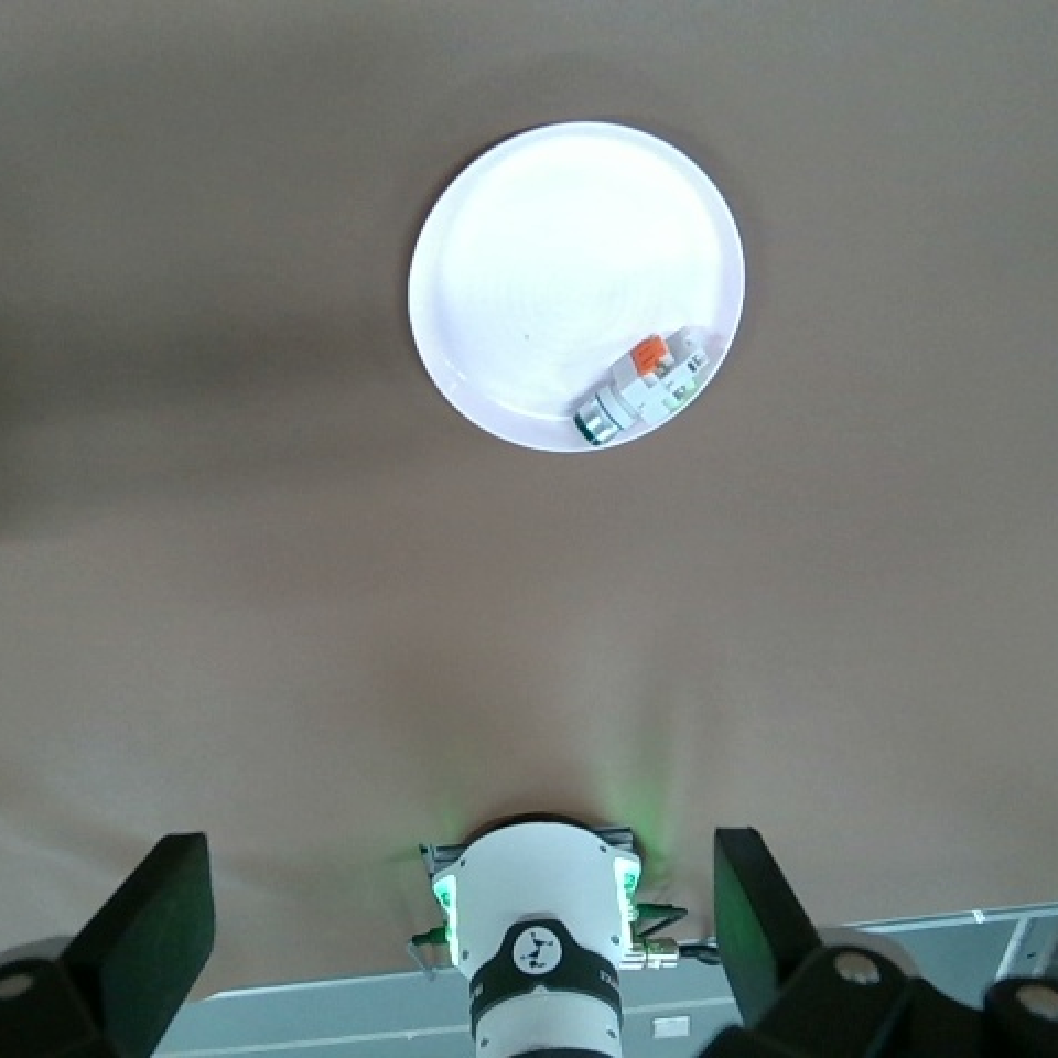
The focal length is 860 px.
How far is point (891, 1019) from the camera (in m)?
0.095
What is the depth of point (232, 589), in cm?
58.7
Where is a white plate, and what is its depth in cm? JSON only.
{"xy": [580, 241], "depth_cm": 46.6}
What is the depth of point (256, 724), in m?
0.661
